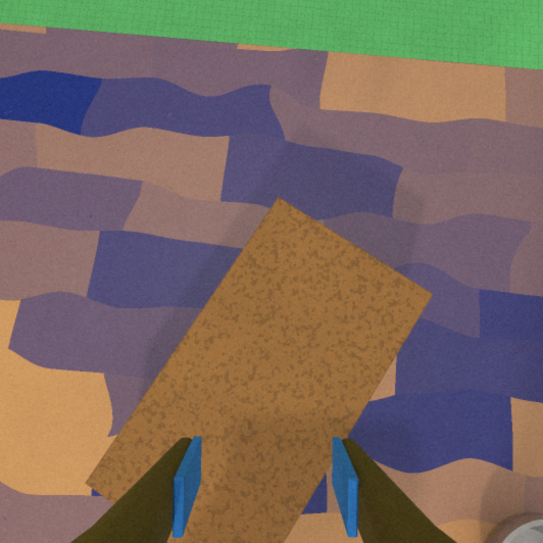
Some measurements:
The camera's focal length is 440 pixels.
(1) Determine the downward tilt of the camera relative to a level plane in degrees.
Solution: 82
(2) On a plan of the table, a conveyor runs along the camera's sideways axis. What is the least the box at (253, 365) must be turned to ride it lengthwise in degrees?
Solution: 57
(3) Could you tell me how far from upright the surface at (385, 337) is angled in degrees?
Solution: 90
